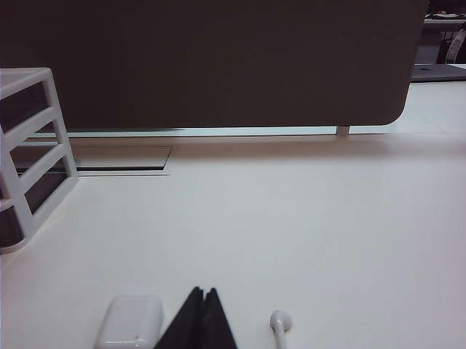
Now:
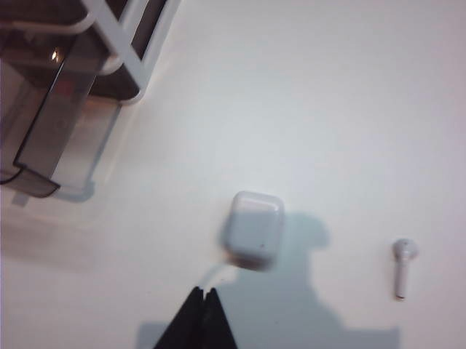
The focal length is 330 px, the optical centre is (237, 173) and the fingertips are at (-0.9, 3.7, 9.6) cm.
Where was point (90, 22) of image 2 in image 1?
out of view
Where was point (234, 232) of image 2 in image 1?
[107, 329]
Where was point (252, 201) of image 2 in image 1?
[127, 299]
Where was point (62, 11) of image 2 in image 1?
out of view
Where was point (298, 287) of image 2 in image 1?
out of view
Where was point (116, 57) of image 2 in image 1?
[7, 199]
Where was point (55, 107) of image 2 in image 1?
out of view
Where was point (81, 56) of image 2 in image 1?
out of view
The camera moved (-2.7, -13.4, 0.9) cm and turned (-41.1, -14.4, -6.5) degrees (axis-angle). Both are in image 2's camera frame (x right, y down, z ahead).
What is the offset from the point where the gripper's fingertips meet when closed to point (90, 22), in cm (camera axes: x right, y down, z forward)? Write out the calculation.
In image 1: out of view, so can't triangulate
Depth ≈ 25.5 cm
Right of the camera ≈ -11.2 cm
Down from the camera ≈ -11.6 cm
From the fingertips = (right, down, depth) − fingertips = (-11.2, -11.6, 25.5) − (-0.9, 3.7, 9.6) = (-10.3, -15.3, 15.9) cm
Is that point where the fingertips would close? no
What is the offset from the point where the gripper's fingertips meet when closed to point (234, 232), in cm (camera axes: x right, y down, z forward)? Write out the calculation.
In image 1: (107, 329)
Lens distortion: small
Without the rotation = (107, 329) rotated by (41.1, 14.4, 6.5) degrees = (201, 68)
Shift in y = 68 − 232 = -164 px
Pixels from centre = 68 − 173 = -105 px
Depth = (focal length × move down − pixels from centre × move ahead) ÷ shift = (330 × (-13.4) − (-105) × 0.9) ÷ (-164) = (-4422 − (-94.5)) ÷ (-164) = -4327.5 ÷ (-164) = 26.4 cm
Right of the camera = (x − centre x) × depth ÷ focal length = (234 − 237) × 26.4 ÷ 330 = -0.2 cm
Down from the camera = (y − centre y) × depth ÷ focal length = (232 − 173) × 26.4 ÷ 330 = 4.7 cm
From the fingertips = (right, down, depth) − fingertips = (-0.2, 4.7, 26.4) − (-0.9, 3.7, 9.6) = (0.7, 1.0, 16.8) cm
Is that point where the fingertips would close? no
